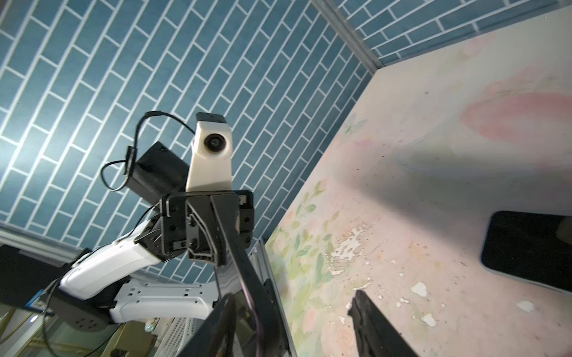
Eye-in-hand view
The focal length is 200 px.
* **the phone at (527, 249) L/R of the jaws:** Right.
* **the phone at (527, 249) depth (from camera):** 21 cm.
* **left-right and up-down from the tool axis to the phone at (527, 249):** Right: 25 cm and down: 6 cm.
